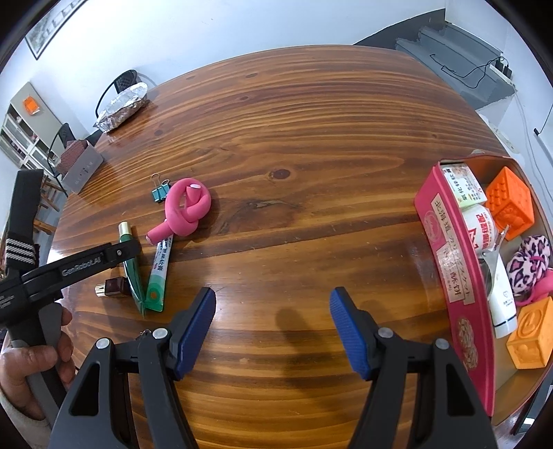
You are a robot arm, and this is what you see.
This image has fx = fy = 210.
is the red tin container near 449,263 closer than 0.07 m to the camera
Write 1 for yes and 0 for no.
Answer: 0
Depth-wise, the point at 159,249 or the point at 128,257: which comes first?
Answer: Pretty sure it's the point at 128,257.
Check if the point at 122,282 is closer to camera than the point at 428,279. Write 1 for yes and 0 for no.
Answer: 0
